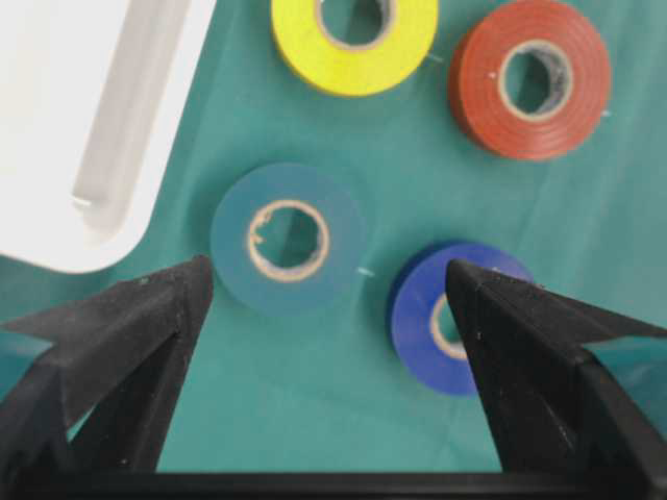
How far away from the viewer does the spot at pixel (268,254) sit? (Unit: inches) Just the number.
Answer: 12.9
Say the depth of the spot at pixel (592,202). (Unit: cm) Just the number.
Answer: 34.6
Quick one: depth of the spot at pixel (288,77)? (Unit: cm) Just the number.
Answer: 31.8
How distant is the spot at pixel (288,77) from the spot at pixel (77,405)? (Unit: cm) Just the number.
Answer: 25.4
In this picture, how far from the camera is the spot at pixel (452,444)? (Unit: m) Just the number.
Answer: 0.354
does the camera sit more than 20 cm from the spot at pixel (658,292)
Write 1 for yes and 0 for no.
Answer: 1
